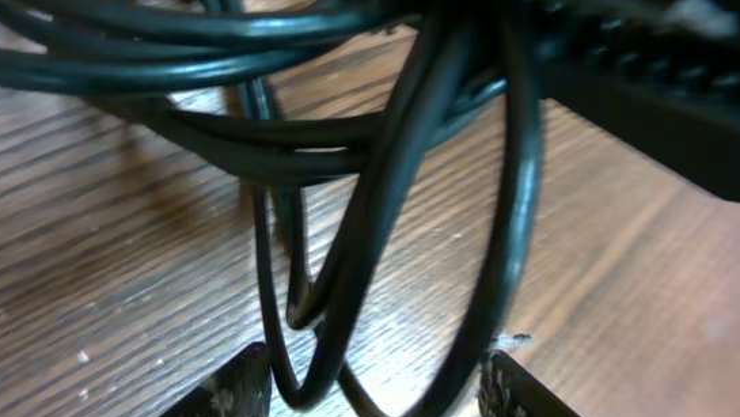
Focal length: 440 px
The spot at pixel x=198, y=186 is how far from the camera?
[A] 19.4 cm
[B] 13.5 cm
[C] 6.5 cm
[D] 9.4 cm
B
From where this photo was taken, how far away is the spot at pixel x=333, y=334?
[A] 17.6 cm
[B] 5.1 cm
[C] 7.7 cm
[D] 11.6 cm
C
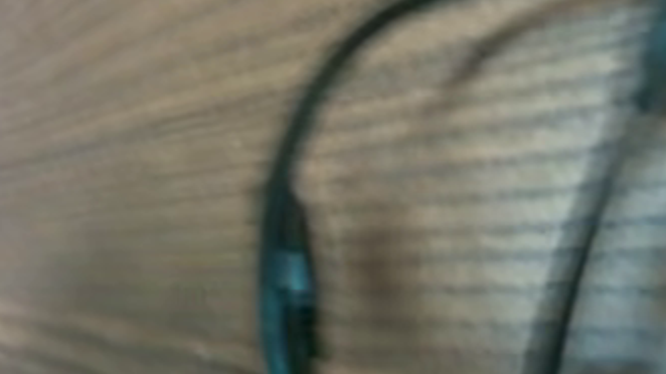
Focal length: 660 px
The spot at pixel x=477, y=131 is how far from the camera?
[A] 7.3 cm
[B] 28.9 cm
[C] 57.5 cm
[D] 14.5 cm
D
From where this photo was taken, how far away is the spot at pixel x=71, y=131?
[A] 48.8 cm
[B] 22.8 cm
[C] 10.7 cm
B
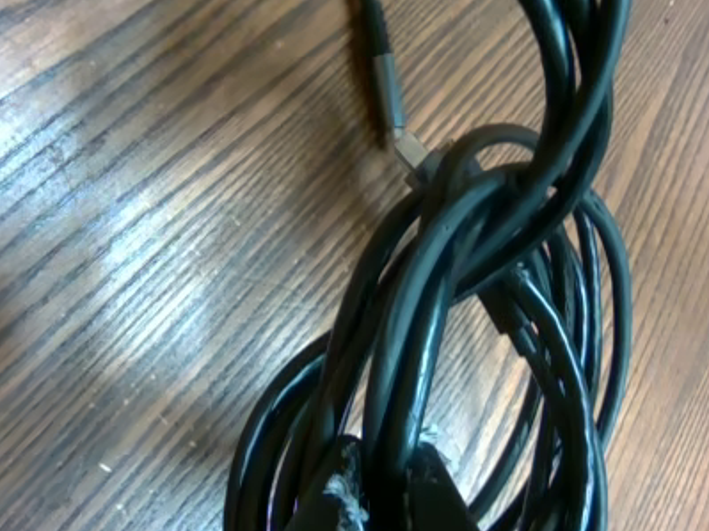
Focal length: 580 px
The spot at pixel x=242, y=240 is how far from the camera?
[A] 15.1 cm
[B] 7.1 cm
A
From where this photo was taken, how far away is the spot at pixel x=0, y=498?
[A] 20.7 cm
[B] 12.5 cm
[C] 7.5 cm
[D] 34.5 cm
B
